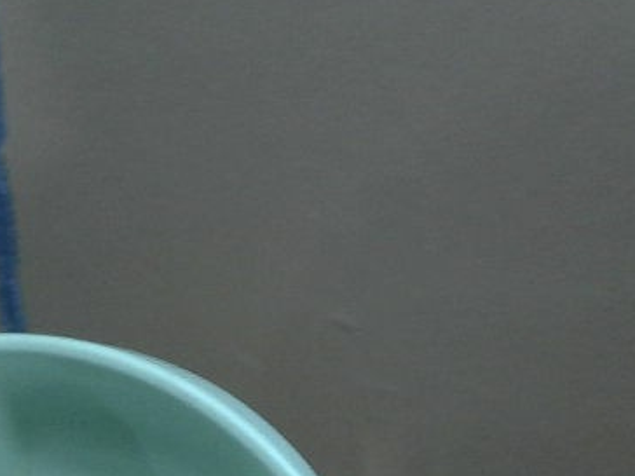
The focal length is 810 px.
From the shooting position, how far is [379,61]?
224 mm

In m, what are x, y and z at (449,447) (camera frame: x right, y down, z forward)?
(0.036, 0.058, 0.222)

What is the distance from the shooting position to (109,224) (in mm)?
245

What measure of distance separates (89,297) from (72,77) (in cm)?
6.7

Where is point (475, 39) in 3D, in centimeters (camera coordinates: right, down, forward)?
(4.2, -5.3, 21.8)

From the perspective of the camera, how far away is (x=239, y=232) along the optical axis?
0.23 meters

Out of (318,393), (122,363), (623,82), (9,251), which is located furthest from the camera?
(9,251)

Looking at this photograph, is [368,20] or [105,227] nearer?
[368,20]

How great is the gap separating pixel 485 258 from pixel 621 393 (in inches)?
1.96

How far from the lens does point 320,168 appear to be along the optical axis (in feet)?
0.75

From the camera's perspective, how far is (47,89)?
24.8cm

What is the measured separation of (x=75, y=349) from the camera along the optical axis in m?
0.18

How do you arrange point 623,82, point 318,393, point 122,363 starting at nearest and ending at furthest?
point 122,363
point 623,82
point 318,393

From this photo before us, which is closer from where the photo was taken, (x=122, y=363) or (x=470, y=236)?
(x=122, y=363)

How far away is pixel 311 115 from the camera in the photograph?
22.9cm

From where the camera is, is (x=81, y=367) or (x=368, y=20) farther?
(x=368, y=20)

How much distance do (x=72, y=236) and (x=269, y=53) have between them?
3.24 inches

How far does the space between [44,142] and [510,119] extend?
0.458ft

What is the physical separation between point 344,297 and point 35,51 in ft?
0.40

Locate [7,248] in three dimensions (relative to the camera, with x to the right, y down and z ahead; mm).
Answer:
(-97, 3, 253)

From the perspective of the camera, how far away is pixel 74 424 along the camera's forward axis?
188 millimetres

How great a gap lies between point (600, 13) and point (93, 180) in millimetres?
152

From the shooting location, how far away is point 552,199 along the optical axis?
21.5 centimetres
